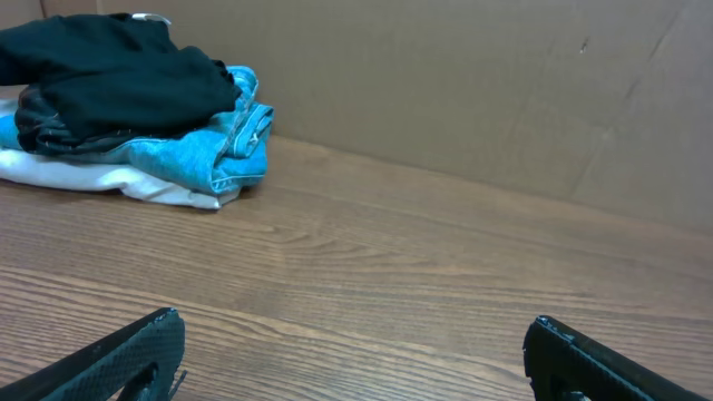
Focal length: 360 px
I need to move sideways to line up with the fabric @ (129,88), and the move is 8.7 inches left.
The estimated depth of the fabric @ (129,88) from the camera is 13.7 inches.
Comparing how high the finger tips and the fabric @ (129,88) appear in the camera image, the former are lower.
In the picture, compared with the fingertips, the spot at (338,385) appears lower.
